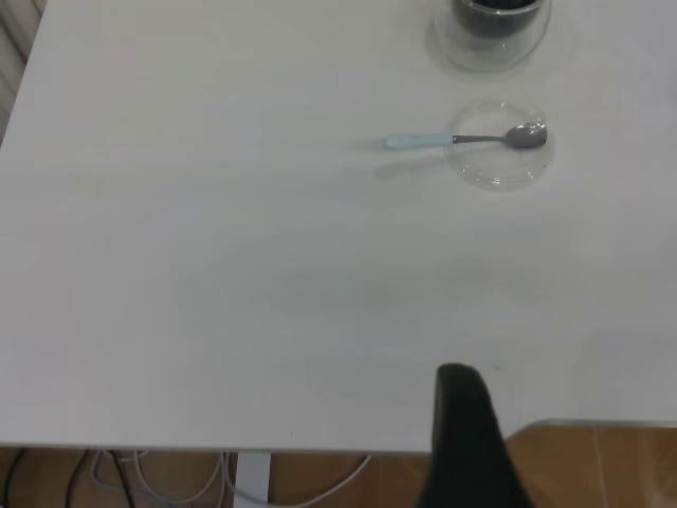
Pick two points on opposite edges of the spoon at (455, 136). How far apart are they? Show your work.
Real size ≈ 13.6 cm
Endpoints: (386, 137), (547, 135)
Size in pixels = √((547 − 386)² + (137 − 135)²) = 161 px
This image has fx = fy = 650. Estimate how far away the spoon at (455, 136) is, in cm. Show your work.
Distance = focal length × real size / size in pixels = 650 × 13.6 / 161 = 54.9 cm
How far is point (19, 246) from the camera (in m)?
0.528
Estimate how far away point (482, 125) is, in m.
0.563
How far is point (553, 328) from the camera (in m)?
0.484
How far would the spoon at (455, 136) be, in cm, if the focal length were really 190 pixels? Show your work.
Distance = focal length × real size / size in pixels = 190 × 13.6 / 161 = 16.0 cm
